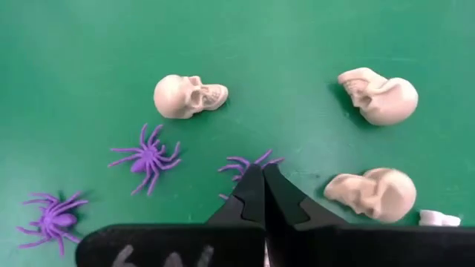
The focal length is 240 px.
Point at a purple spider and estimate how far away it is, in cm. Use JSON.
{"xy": [149, 156], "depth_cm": 11.5}
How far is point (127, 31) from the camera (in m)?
0.13
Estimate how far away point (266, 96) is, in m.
0.12
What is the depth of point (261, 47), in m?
0.13
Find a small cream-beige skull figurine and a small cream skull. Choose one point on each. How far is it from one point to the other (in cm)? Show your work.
Small cream-beige skull figurine: pixel (183, 96), depth ≈ 10.6 cm
Small cream skull: pixel (384, 97), depth ≈ 9.9 cm
Offset in the image plane ≈ 8.5 cm
Depth offset = 10.6 − 9.9 = 0.7 cm
Distance = √(offset in the image plane² + depth offset²) = √(8.5² + 0.7²) = 8.5 cm
